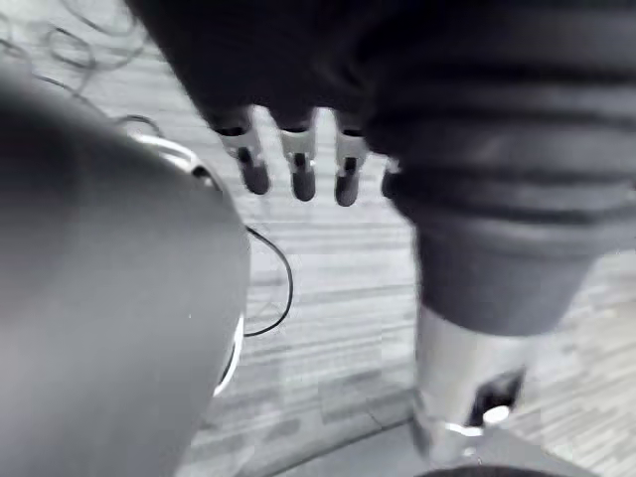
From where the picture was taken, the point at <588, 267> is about 5 cm away.
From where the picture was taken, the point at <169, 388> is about 10 cm away.
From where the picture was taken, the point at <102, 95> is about 48 cm away.
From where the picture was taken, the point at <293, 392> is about 61 cm away.
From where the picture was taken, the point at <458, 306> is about 6 cm away.
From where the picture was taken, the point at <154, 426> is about 9 cm away.
